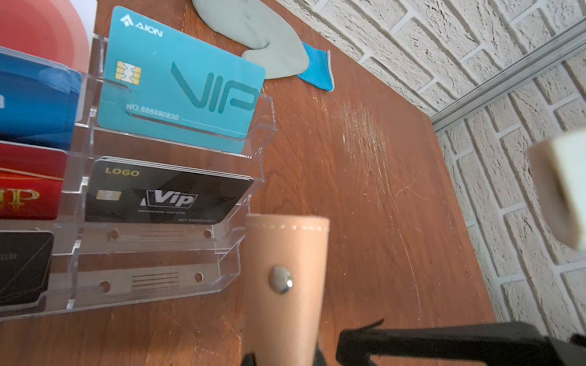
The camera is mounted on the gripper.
Quick check: how far is the spot at <354, 82> from the spot at <174, 65>?
[1] 17.0 in
[2] 10.6 in
Answer: [1]
How far does the spot at <254, 25> lie from the point of view of this shot?
[1] 14.8 in
[2] 24.4 in
Answer: [1]
Calculate the distance from the spot at <495, 113> to the spot at <28, 337>.
[1] 13.6 in
[2] 21.0 in
[3] 8.8 in
[4] 32.3 in
Answer: [4]
i need the depth for the spot at <265, 13>
[1] 4.1 in
[2] 10.1 in
[3] 15.8 in
[4] 6.5 in
Answer: [3]
Camera distance of the spot at <551, 20>?
[1] 9.2 in
[2] 22.6 in
[3] 14.4 in
Answer: [2]
